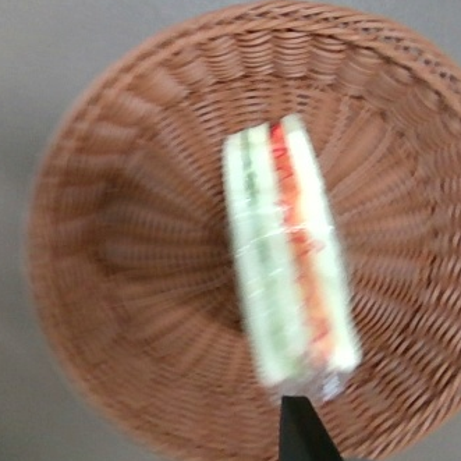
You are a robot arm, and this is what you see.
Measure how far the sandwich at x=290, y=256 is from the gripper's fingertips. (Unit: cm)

13.3

